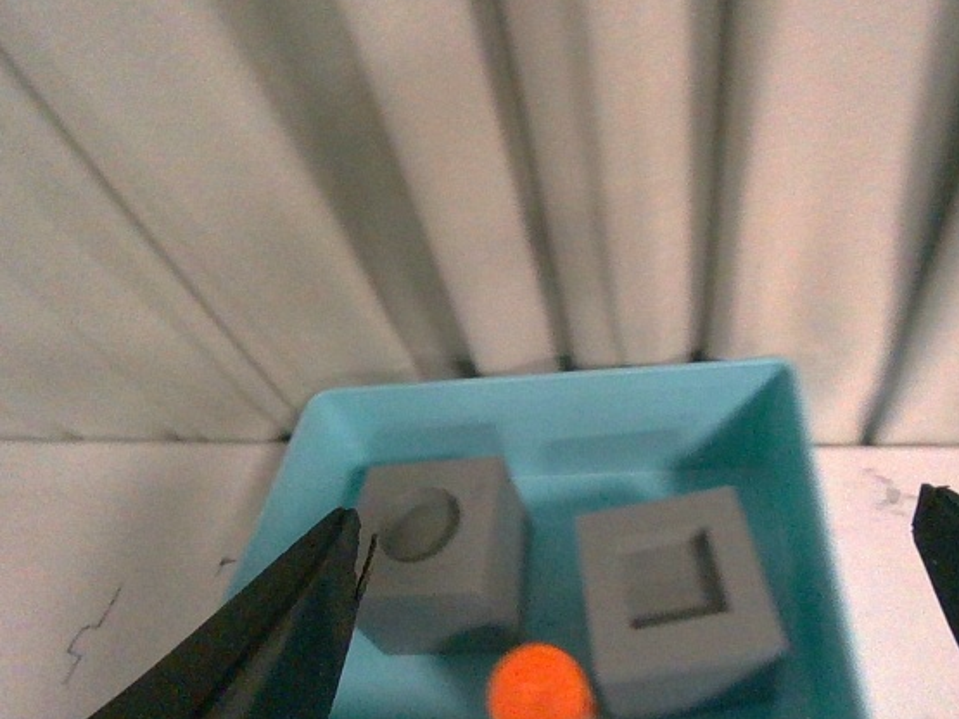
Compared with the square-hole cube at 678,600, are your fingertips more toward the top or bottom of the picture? The fingertips are nearer the top of the picture than the square-hole cube at 678,600.
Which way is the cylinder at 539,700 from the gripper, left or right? The cylinder at 539,700? left.
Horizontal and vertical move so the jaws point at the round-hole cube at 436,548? Move the gripper 7.3 cm to the left and 21.0 cm down.
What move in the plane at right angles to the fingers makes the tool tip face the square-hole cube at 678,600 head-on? 5.3 cm to the right and 20.2 cm down should do it.
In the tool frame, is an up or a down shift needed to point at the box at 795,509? For pointing at the box at 795,509, the required vertical shift in the gripper frame is down.
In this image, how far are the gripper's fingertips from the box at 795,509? It's 31.1 cm.
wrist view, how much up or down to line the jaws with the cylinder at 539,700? Go 22.5 cm down.
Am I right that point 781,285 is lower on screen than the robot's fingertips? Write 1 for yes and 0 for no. 0.
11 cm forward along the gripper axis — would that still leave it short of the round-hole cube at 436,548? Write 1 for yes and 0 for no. 1
